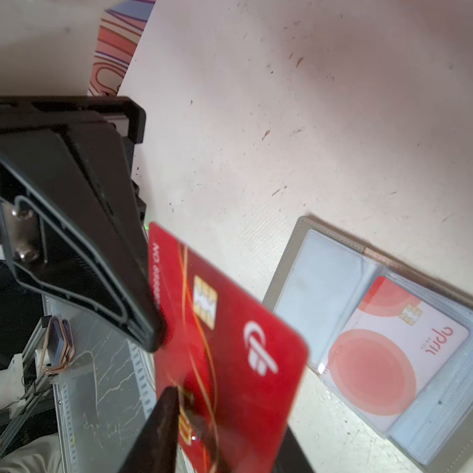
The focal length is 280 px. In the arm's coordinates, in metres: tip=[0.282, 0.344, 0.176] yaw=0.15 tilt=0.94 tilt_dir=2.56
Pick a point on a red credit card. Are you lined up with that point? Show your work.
Red credit card: at (231, 356)
Where the gripper would land, going straight down: (213, 401)
Gap right in the image ≈ 0.027 m
Gap up in the image ≈ 0.022 m
Image right, in the arm's axes = (cos(yaw), sin(yaw)) = (cos(0.15), sin(0.15)) = (0.989, 0.149)
Image up, in the arm's axes = (-sin(yaw), cos(yaw)) = (-0.149, 0.989)
Move = gap right * image right + gap up * image up = 0.027 * (0.989, 0.149) + 0.022 * (-0.149, 0.989) = (0.023, 0.026) m
New position = tip + move = (0.282, 0.344) + (0.023, 0.026) = (0.305, 0.370) m
Length of the move = sqrt(0.023^2 + 0.026^2) = 0.035 m
Lined up (within 0.02 m)? 0.035 >= 0.02, so no
